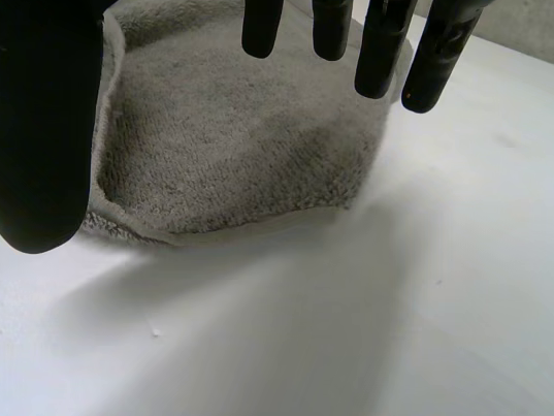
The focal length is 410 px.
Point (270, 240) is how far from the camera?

approximately 27.5 cm

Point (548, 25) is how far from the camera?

approximately 53.2 cm

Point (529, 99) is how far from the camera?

approximately 45.6 cm

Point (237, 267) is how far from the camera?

approximately 25.7 cm

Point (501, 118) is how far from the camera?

approximately 42.3 cm

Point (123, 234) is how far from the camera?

approximately 25.6 cm

